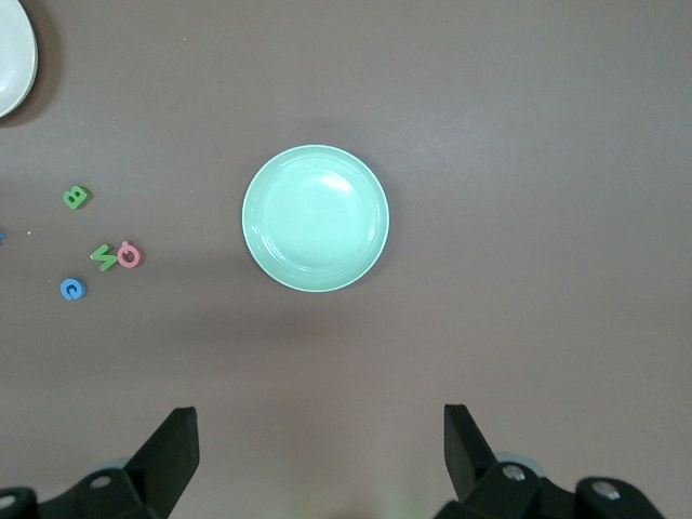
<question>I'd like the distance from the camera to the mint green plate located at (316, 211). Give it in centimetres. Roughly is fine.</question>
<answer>58 centimetres</answer>
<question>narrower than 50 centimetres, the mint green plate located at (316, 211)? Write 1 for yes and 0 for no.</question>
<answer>1</answer>
